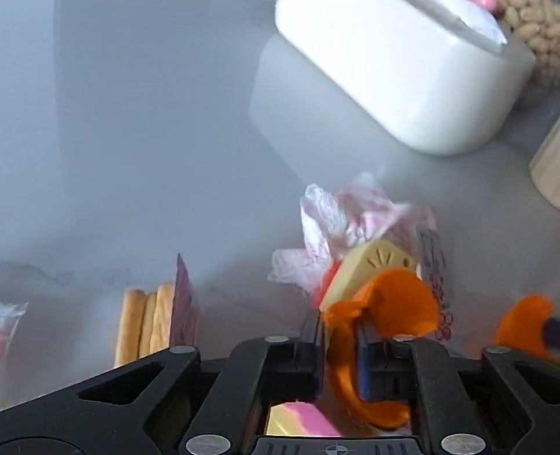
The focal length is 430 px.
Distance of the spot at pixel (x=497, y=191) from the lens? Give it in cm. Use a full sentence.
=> From the lens, the spot at pixel (x=497, y=191) is about 32.9 cm away.
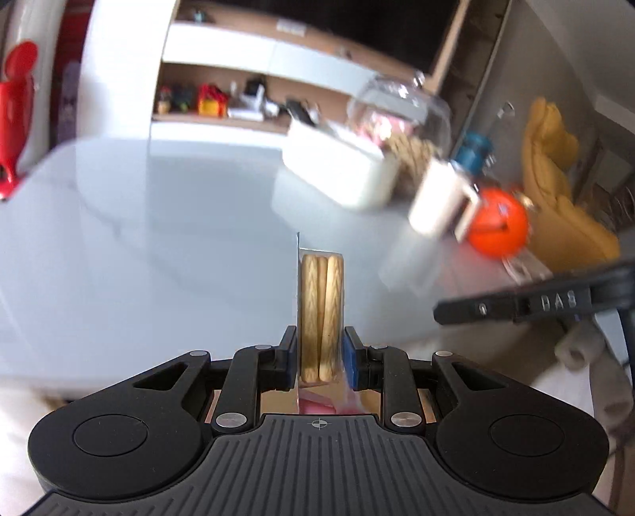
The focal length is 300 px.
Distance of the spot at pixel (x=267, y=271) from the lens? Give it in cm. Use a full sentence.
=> From the lens, the spot at pixel (x=267, y=271) is about 30.6 cm away.
